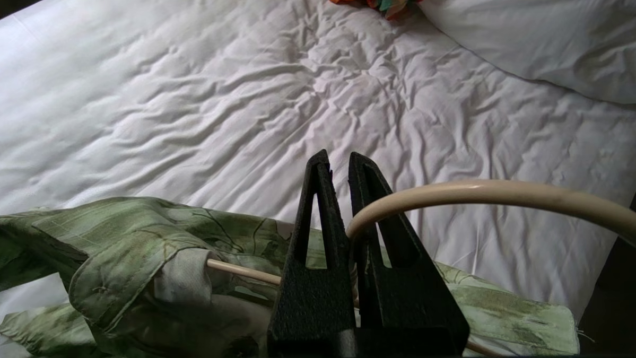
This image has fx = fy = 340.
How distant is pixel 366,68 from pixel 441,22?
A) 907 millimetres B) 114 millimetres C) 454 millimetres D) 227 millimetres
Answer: D)
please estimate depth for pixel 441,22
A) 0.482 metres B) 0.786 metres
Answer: B)
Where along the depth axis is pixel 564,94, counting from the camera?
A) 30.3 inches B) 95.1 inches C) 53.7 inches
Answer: A)
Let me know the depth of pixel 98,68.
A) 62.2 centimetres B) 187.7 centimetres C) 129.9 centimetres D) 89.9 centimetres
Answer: A)
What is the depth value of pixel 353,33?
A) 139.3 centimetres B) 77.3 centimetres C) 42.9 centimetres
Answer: B)
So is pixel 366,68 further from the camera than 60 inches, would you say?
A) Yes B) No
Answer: B)
